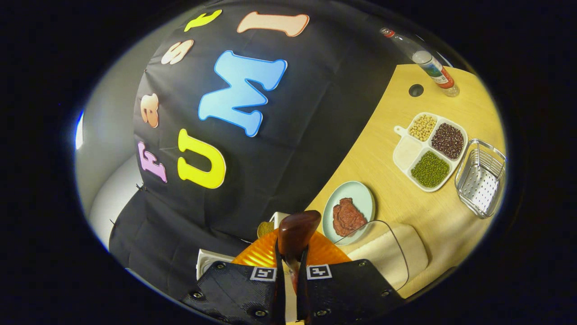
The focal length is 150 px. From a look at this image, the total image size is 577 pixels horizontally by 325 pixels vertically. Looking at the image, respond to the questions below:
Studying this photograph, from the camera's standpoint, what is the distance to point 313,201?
60.8 centimetres

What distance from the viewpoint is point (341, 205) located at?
392 millimetres

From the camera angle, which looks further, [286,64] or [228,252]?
[228,252]

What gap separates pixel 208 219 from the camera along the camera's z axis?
0.761 m

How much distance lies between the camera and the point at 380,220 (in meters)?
0.258

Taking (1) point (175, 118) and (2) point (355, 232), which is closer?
(2) point (355, 232)

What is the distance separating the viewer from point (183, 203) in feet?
2.339

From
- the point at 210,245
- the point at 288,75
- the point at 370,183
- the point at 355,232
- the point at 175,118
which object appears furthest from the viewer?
the point at 210,245

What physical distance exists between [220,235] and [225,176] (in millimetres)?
489

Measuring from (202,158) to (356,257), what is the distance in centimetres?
71.0

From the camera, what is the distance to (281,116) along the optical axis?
1.580 ft

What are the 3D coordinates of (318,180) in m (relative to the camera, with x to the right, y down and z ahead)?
(0.118, 0.073, 0.602)

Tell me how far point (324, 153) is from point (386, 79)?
0.430 metres

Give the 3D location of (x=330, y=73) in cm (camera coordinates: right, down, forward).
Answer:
(13.8, -35.3, 38.5)

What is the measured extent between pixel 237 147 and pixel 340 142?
1.315 ft

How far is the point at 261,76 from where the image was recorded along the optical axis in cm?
41.2

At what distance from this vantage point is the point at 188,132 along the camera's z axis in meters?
0.524

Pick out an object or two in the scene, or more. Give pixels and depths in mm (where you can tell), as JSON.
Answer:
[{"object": "pale green plate", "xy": [360, 196], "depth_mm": 347}, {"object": "white divided tray", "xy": [405, 153], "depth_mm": 246}, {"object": "metal chopstick holder", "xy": [480, 178]}, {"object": "dark wooden spoon", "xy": [297, 230], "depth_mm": 82}, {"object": "bottle", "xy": [428, 63]}]
